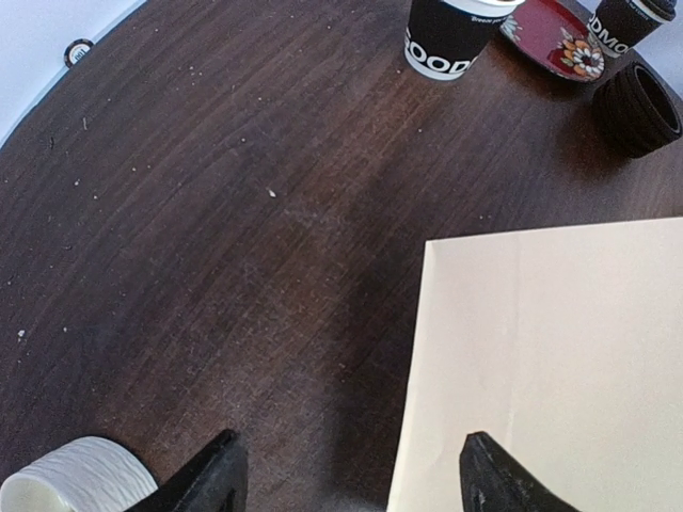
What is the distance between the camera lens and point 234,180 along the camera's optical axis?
0.832 feet

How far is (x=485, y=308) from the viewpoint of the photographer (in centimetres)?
16.5

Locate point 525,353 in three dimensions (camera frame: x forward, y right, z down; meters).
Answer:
(0.144, 0.078, 0.038)

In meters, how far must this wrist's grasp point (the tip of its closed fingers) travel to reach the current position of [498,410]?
0.080

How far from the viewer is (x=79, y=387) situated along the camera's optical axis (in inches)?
8.36

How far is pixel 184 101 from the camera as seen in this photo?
26.2 cm

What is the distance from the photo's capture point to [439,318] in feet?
0.588

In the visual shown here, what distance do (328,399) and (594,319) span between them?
0.565 feet

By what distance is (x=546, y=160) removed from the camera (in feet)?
0.939

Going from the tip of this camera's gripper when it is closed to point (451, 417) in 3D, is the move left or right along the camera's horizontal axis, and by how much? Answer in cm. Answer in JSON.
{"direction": "right", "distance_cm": 4.6}

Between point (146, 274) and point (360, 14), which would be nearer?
point (146, 274)

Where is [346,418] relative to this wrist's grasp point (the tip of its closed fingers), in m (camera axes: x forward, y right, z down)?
(0.138, -0.004, 0.051)

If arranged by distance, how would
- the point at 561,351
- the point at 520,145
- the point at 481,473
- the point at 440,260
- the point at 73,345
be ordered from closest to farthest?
the point at 481,473 → the point at 561,351 → the point at 440,260 → the point at 73,345 → the point at 520,145

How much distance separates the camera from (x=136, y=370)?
0.221 m

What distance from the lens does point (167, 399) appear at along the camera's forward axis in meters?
0.220

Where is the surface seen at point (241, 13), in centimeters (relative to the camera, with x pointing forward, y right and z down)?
(28.6, -10.9, -25.4)

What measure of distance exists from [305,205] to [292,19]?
0.654 feet

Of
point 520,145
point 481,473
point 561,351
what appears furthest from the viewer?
point 520,145

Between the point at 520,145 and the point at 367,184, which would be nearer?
the point at 367,184

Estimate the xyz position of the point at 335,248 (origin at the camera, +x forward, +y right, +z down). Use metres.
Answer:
(0.252, -0.011, -0.013)

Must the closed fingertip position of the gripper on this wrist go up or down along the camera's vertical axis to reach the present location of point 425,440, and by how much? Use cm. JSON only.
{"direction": "down", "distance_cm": 3.1}

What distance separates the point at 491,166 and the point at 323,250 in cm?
15.6

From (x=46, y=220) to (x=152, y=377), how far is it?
6.70 inches

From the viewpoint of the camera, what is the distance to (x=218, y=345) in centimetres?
23.1

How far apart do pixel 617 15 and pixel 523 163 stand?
0.271 meters

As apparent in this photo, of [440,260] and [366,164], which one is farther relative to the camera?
[366,164]

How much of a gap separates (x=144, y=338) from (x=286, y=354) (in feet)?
0.347
